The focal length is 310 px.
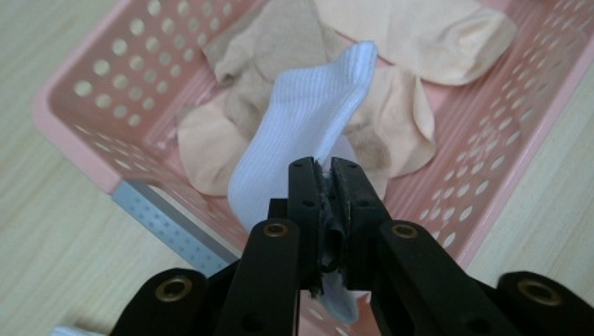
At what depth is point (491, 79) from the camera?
22.4cm

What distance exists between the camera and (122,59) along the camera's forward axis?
0.175m

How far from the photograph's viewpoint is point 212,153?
0.717ft

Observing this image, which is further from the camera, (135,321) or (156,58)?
(156,58)

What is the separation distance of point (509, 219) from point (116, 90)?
0.271 meters

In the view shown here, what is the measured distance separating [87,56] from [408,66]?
20.4 centimetres

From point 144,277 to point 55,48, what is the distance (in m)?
0.205

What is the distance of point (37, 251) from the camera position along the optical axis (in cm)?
22.1

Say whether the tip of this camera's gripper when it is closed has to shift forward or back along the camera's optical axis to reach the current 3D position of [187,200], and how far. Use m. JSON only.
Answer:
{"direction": "forward", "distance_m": 0.062}

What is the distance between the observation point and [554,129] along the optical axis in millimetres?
221

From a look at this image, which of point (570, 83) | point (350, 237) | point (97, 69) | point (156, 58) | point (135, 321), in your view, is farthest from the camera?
point (156, 58)

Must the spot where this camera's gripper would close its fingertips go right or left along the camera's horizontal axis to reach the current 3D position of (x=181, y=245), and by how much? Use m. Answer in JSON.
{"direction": "left", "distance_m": 0.060}

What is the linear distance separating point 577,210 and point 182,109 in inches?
11.39

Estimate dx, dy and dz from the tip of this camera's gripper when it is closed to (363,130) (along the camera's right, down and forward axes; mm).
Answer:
(36, -33, 96)

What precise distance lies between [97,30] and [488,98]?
250 millimetres

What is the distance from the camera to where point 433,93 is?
22.5cm

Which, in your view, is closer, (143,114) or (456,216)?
(456,216)

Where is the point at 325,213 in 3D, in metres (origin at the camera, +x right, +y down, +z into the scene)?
(0.008, 0.013, 0.088)

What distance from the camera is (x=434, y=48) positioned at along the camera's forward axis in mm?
223

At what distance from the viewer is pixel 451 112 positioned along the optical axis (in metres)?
0.221

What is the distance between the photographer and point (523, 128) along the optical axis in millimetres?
145

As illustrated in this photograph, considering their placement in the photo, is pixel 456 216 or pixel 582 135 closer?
pixel 456 216

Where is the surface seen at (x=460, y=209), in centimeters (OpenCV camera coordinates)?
(8.1, 2.0, 15.1)

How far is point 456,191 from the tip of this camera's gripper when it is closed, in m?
0.097

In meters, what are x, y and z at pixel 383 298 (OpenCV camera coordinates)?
(0.021, 0.032, 0.074)

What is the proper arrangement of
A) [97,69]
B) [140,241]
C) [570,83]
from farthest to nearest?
1. [140,241]
2. [97,69]
3. [570,83]
